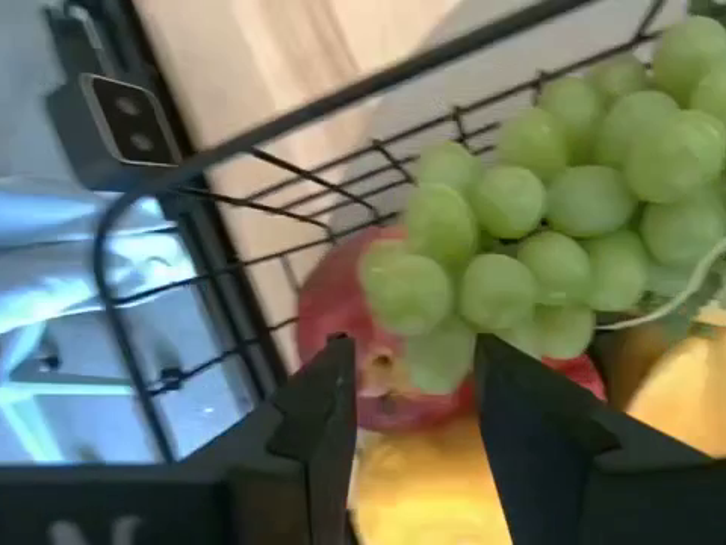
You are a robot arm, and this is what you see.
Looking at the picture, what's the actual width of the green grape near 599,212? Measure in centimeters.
2.0 centimeters
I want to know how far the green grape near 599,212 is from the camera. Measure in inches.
4.3 inches
